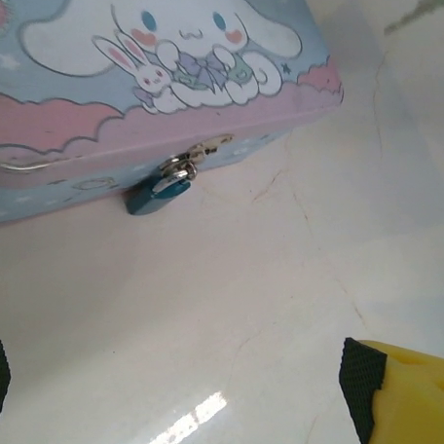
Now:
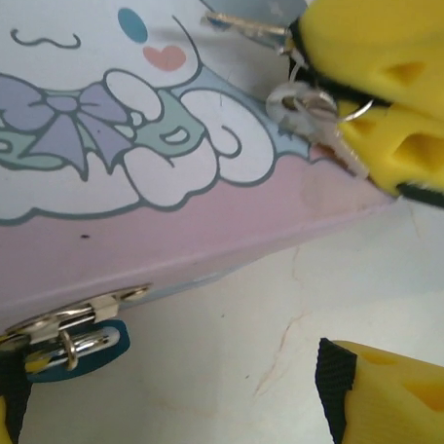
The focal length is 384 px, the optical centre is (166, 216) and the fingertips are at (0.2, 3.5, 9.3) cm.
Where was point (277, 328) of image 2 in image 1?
[270, 173]
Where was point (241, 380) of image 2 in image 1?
[247, 192]
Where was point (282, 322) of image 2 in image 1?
[275, 170]
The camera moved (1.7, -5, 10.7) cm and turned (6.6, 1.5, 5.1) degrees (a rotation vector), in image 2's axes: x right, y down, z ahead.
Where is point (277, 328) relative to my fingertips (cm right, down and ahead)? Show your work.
In image 1: (270, 173)
Lens distortion: small
Corrected for the turn = (270, 173) rotated by (-6.6, -1.5, -5.1) degrees = (256, 209)
Parallax in y = 209 − 328 = -119 px
Pixels from centre = 209 − 216 = -7 px
Depth = (focal length × move down − pixels from centre × move ahead) ÷ parallax = (384 × (-5) − (-7) × 10.7) ÷ (-119) = (-1920 − (-74.9)) ÷ (-119) = -1845.1 ÷ (-119) = 15.5 cm
Right of the camera = (x − centre x) × depth ÷ focal length = (277 − 166) × 15.5 ÷ 384 = 4.5 cm
Down from the camera = (y − centre y) × depth ÷ focal length = (328 − 216) × 15.5 ÷ 384 = 4.5 cm
From the fingertips = (right, down, depth) − fingertips = (4.5, 4.5, 15.5) − (0.2, 3.5, 9.3) = (4.3, 1.0, 6.2) cm
Between the fingers? no
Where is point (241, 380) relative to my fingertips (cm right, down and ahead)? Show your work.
In image 1: (247, 192)
Lens distortion: small
Corrected for the turn = (247, 192) rotated by (-6.6, -1.5, -5.1) degrees = (236, 230)
Parallax in y = 230 − 380 = -150 px
Pixels from centre = 230 − 216 = 14 px
Depth = (focal length × move down − pixels from centre × move ahead) ÷ parallax = (384 × (-5) − 14 × 10.7) ÷ (-150) = (-1920 − 149.8) ÷ (-150) = -2069.8 ÷ (-150) = 13.8 cm
Right of the camera = (x − centre x) × depth ÷ focal length = (241 − 166) × 13.8 ÷ 384 = 2.7 cm
Down from the camera = (y − centre y) × depth ÷ focal length = (380 − 216) × 13.8 ÷ 384 = 5.9 cm
From the fingertips = (right, down, depth) − fingertips = (2.7, 5.9, 13.8) − (0.2, 3.5, 9.3) = (2.5, 2.4, 4.5) cm
Between the fingers? no
